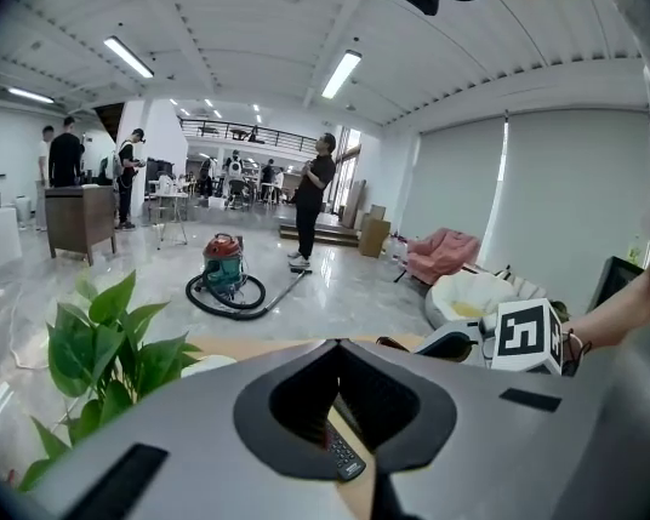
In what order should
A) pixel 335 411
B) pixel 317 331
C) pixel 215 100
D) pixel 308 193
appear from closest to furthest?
pixel 335 411 < pixel 317 331 < pixel 308 193 < pixel 215 100

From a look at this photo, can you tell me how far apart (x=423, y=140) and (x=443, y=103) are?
2.714ft

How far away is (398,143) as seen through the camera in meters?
3.16

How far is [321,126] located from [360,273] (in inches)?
167.84

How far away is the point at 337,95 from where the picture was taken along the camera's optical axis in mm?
2623

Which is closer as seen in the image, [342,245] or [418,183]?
[418,183]

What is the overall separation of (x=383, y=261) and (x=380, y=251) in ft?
0.79

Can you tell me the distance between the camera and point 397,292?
2084 mm

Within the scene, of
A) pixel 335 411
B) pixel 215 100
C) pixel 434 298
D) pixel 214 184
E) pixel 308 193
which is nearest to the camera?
pixel 335 411

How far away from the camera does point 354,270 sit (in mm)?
2524

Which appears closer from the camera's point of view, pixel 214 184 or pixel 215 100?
pixel 215 100

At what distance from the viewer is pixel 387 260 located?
3116 millimetres

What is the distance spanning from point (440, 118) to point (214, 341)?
3.61 metres

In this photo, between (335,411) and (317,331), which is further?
(317,331)

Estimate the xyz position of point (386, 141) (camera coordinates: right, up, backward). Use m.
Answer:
(1.371, 2.699, -3.547)

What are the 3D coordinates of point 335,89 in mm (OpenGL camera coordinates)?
(119, 2460, -2025)

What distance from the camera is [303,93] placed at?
8.965ft

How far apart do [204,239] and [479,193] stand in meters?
3.98

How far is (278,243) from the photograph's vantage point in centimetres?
312.9

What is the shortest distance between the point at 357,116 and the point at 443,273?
365.9 cm

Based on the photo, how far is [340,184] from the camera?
206.86 inches

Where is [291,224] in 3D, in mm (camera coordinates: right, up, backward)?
(-741, 774, -3972)

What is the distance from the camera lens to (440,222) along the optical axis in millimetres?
2491
